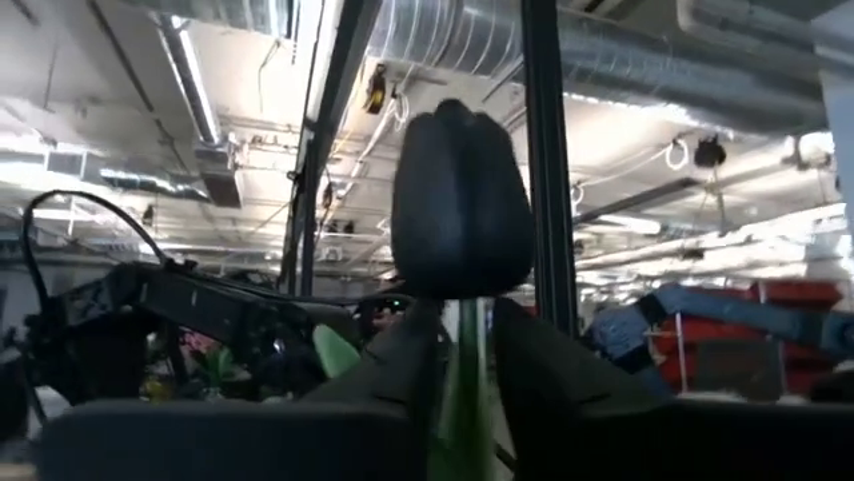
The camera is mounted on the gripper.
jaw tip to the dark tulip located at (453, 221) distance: 3 centimeters
